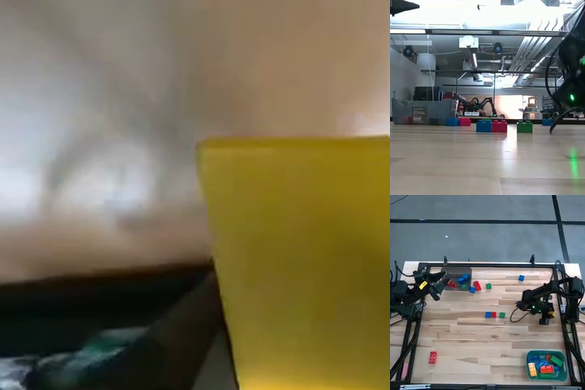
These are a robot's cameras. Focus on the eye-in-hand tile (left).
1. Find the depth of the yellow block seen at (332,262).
7.0 cm
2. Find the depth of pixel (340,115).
8.3 cm
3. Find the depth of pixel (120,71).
7.4 cm
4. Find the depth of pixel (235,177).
6.3 cm
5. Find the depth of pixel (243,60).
7.0 cm
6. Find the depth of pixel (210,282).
9.8 cm
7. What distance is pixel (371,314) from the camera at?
7.6 cm
